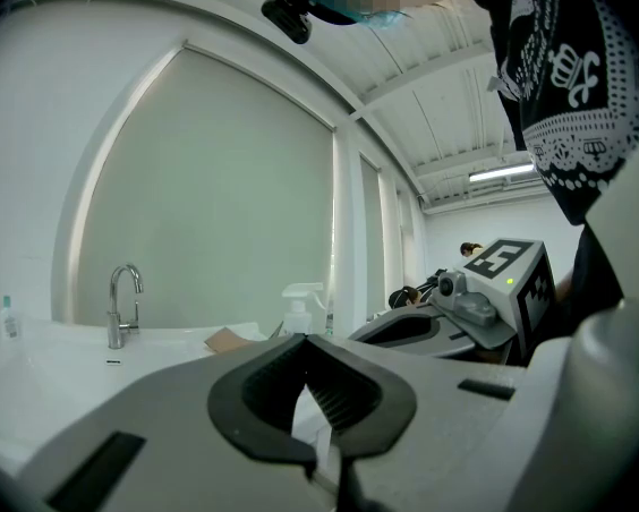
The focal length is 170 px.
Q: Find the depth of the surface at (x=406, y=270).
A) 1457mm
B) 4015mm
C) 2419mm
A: C)
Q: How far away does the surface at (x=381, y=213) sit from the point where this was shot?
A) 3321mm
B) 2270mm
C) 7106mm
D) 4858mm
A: B)
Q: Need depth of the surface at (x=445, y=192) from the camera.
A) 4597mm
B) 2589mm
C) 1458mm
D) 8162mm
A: B)
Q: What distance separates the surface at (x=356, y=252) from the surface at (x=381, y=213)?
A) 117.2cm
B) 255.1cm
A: A)
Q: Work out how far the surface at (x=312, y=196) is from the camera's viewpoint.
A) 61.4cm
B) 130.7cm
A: B)
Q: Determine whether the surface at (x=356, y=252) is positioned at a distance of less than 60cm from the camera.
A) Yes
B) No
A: B)
